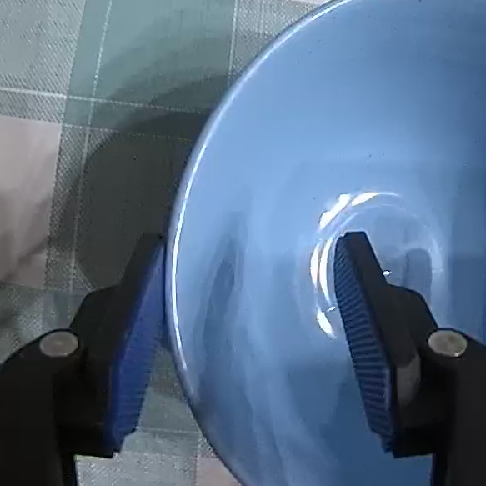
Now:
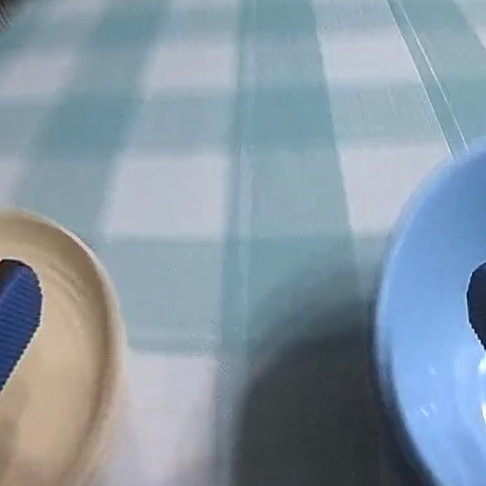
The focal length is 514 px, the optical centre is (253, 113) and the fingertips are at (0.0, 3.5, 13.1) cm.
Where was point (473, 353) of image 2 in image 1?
[319, 205]
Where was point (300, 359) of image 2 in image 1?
[149, 133]
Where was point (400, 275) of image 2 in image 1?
[246, 100]
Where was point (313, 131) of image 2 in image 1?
out of view
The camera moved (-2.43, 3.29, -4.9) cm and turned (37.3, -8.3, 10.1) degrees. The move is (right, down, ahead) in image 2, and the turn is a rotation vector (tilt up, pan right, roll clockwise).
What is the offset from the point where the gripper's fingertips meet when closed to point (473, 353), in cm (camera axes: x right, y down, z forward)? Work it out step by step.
Same point in image 1: (319, 205)
Lens distortion: too large to triangulate
Estimated depth ~ 18.5 cm
Right of the camera ~ 9.2 cm
Down from the camera ~ 10.1 cm
Offset = (right, down, depth) - fingertips = (9.2, 10.1, 18.5) - (0.0, 3.5, 13.1) = (9.2, 6.6, 5.4) cm
Between the fingers? no
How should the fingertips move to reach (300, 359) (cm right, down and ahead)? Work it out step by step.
Same point in image 1: (149, 133)
Lens distortion: too large to triangulate
Estimated depth ~ 22.4 cm
Right of the camera ~ 2.2 cm
Down from the camera ~ 11.7 cm
Offset = (right, down, depth) - fingertips = (2.2, 11.7, 22.4) - (0.0, 3.5, 13.1) = (2.2, 8.2, 9.3) cm
Between the fingers? no
